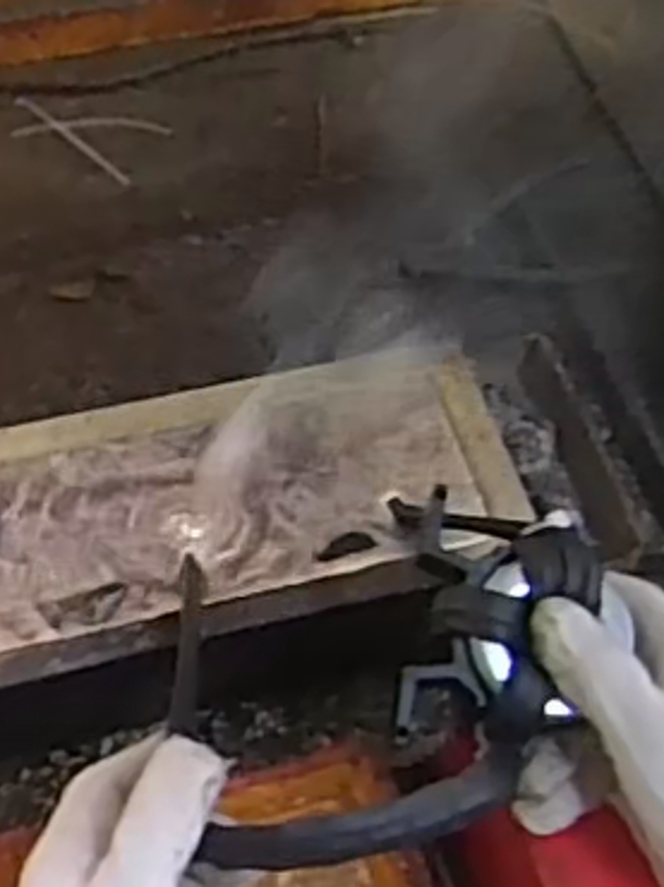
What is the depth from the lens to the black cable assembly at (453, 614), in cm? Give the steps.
Edge pixels: (168, 715), (580, 718)
True size across the view ≈ 16.0 cm
Apparent size = √((580 − 168)² + (718 − 715)²) = 412 px
Focal length ≈ 1380 px
Depth = focal length × true size / apparent size = 1380 × 16.0 / 412 = 53.6 cm
